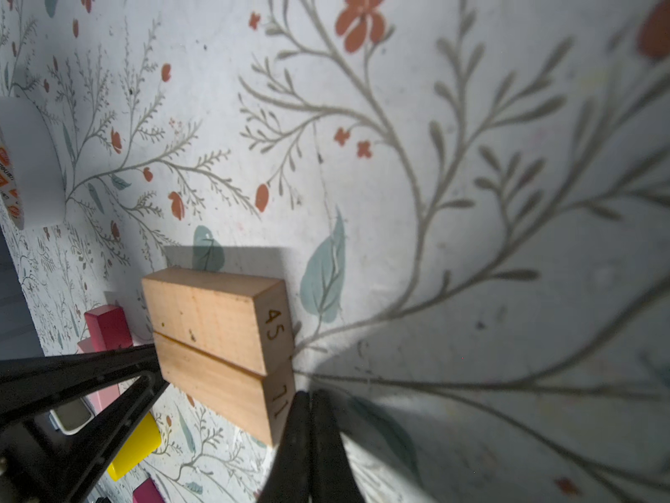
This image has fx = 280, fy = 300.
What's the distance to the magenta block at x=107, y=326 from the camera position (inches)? 6.9
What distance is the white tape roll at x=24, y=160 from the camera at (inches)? 6.7
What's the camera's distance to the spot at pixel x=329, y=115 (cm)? 6.9
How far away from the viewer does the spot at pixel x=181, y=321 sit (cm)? 10.7
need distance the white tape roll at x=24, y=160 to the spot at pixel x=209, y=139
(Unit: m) 0.181
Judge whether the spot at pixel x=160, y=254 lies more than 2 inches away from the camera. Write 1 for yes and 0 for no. 1
